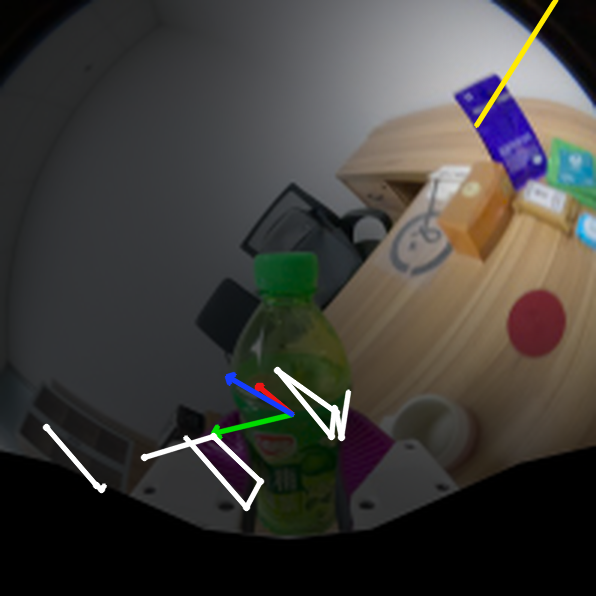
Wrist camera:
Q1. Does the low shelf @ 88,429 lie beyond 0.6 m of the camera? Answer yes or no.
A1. yes

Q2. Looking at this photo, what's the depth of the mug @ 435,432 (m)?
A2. 0.239

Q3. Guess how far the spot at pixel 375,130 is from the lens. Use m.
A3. 1.086

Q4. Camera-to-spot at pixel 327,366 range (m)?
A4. 0.093

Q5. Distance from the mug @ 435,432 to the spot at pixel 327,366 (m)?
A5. 0.244

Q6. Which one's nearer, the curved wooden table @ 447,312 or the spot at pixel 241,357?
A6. spot at pixel 241,357

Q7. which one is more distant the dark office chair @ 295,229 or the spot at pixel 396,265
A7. dark office chair @ 295,229

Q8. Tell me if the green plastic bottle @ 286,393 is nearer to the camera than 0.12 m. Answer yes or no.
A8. yes

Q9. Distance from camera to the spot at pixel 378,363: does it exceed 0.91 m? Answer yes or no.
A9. no

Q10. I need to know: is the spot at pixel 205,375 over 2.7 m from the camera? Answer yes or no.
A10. no

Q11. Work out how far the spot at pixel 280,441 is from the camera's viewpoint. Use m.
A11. 0.091

